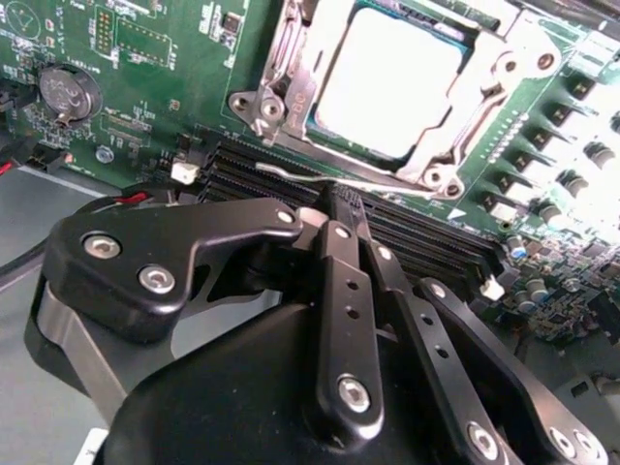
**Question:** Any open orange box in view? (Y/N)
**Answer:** N

**Question:** Estimate how far from the lens the cpu cover is.
**Answer:** 135 millimeters

**Question:** From this vantage point, how far off is the green motherboard at x=146, y=58?
**Answer:** 143 millimeters

